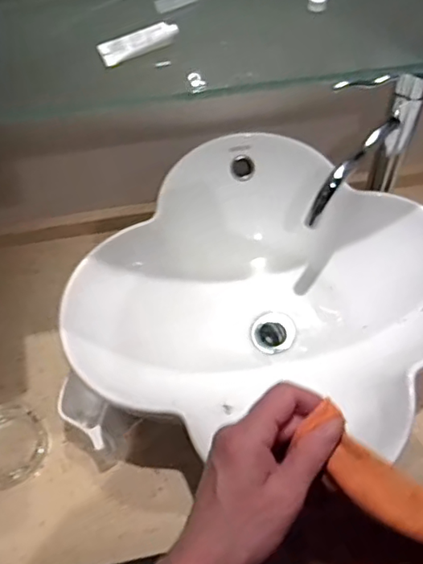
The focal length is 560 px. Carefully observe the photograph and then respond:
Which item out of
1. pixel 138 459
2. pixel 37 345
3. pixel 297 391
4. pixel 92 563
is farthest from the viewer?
pixel 37 345

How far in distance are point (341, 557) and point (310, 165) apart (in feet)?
1.70

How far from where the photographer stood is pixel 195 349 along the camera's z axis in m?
0.78

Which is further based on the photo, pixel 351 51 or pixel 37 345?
pixel 37 345

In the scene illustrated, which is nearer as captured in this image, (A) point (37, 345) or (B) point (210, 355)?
(B) point (210, 355)

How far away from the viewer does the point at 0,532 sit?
0.75 m

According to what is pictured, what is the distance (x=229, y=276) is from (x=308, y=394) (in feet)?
1.40

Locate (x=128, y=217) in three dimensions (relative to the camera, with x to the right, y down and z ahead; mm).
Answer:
(-125, -100, 903)

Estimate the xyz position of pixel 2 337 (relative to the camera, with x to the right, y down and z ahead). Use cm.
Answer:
(-30.5, 8.4, 87.0)

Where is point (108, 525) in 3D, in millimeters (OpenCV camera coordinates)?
(-129, 314, 729)

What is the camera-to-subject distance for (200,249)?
31.10 inches

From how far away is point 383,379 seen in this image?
757 mm

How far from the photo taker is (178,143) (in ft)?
2.74

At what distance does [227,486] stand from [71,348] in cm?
36.7

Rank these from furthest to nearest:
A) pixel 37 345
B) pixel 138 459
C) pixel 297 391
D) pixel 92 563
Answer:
pixel 37 345 → pixel 138 459 → pixel 92 563 → pixel 297 391

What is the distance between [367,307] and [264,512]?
48.8cm

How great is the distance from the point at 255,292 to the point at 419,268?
0.762 ft

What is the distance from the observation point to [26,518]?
74.7 centimetres

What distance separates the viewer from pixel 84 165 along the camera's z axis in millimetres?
846

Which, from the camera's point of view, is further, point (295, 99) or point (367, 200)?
point (295, 99)

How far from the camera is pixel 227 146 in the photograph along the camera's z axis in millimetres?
802

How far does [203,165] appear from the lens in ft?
2.58

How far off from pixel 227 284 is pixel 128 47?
0.37m
